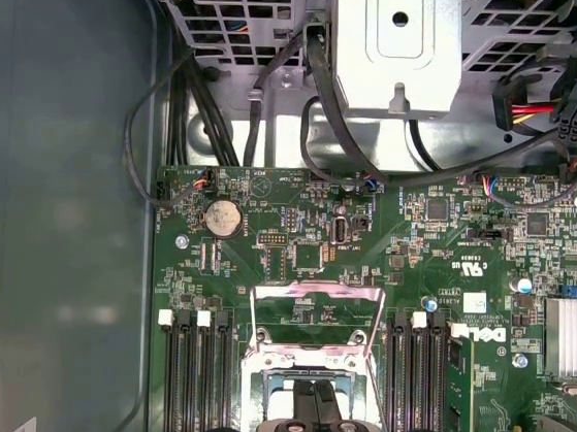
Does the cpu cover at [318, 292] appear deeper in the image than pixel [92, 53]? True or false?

True.

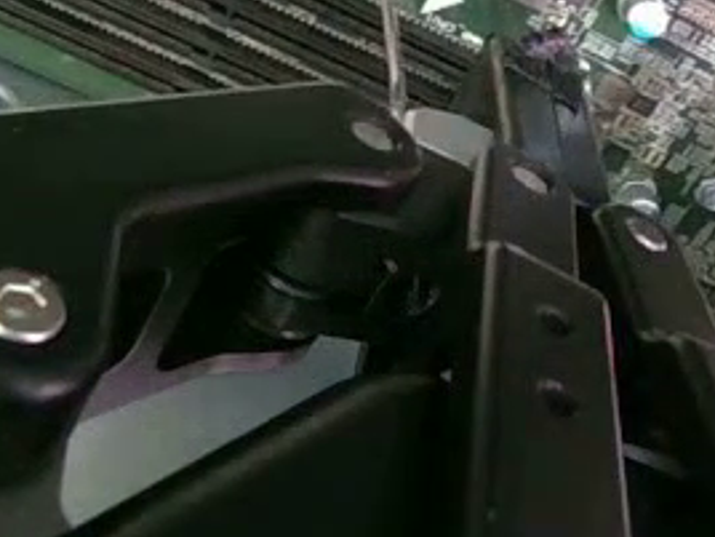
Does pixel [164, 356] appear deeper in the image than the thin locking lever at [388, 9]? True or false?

False.

